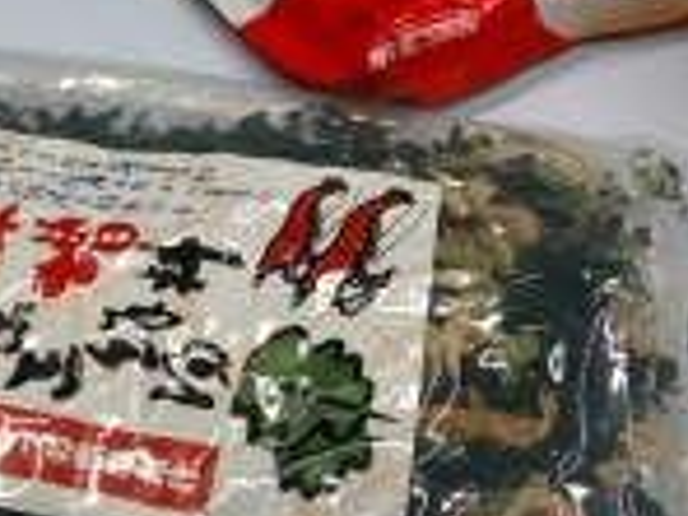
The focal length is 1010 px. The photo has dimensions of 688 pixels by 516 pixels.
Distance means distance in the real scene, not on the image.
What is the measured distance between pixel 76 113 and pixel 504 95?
0.407 ft

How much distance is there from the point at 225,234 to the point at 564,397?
0.079 m

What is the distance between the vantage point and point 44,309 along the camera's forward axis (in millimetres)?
205

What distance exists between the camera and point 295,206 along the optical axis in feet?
0.757

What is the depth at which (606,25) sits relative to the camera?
31.8cm

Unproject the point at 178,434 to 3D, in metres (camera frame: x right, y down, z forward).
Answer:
(-0.031, 0.033, 0.187)

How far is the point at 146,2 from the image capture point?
12.61 inches

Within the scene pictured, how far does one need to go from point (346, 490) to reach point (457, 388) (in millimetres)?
32

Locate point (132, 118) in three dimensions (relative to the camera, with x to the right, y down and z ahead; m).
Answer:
(-0.057, -0.037, 0.264)

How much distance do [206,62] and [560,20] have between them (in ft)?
0.352

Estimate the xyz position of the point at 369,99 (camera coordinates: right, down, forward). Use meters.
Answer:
(0.006, -0.043, 0.278)

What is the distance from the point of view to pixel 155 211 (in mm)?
228

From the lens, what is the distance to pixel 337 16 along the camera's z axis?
288 mm

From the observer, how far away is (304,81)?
0.283 meters

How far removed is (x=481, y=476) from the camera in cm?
18.8

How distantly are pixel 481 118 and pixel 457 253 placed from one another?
0.081 m

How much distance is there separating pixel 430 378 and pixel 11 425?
0.080 m

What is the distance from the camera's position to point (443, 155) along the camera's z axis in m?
0.254
